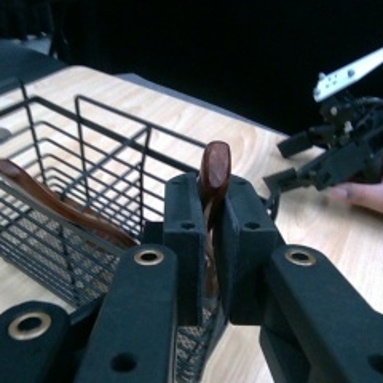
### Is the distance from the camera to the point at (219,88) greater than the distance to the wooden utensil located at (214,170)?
yes

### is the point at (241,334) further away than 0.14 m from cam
yes

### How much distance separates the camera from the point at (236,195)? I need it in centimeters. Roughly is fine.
About 10 cm.

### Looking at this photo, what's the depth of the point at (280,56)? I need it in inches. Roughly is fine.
About 44 in from the camera.

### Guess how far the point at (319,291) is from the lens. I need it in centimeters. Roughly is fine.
Roughly 6 cm.

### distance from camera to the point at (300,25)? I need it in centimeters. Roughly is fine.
The depth is 103 cm.

